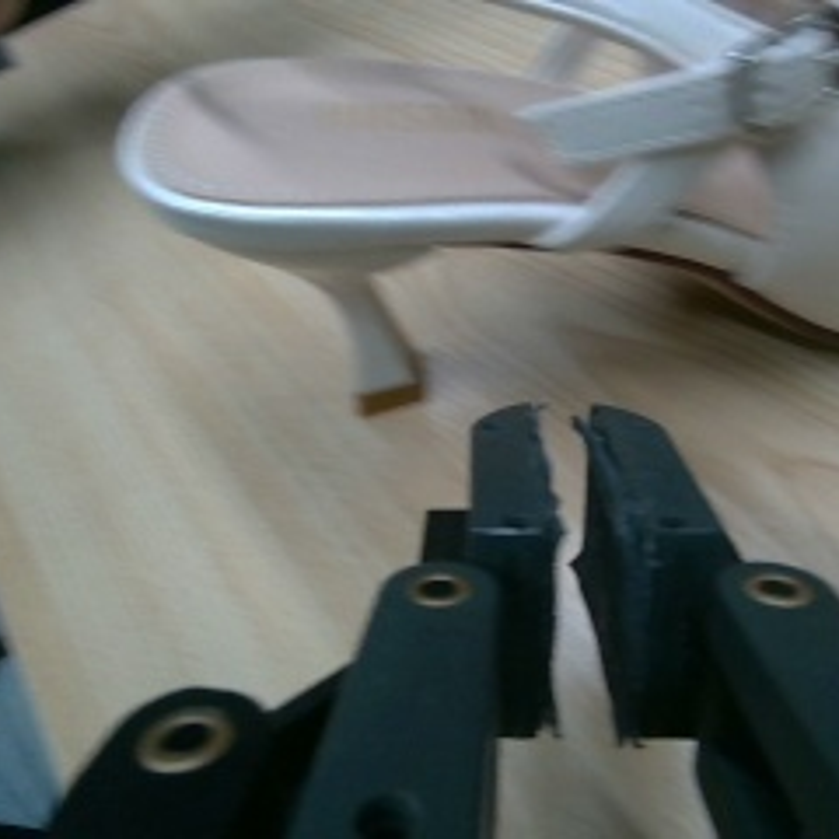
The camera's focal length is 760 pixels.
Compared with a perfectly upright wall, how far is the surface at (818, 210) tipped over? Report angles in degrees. 14
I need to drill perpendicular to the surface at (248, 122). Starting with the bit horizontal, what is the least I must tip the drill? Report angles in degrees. 72
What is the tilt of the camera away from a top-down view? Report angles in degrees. 41
